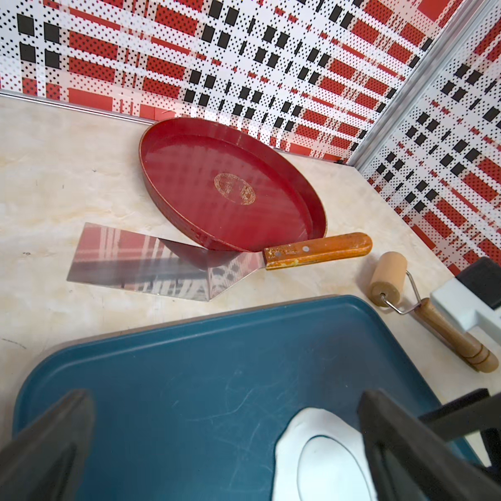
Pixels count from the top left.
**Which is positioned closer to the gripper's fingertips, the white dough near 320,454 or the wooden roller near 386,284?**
The white dough.

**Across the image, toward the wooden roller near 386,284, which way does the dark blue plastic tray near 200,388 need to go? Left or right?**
Right.

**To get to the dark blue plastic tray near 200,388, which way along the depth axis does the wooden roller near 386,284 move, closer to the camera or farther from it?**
Closer.

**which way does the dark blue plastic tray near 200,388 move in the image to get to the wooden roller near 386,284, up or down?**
Up.

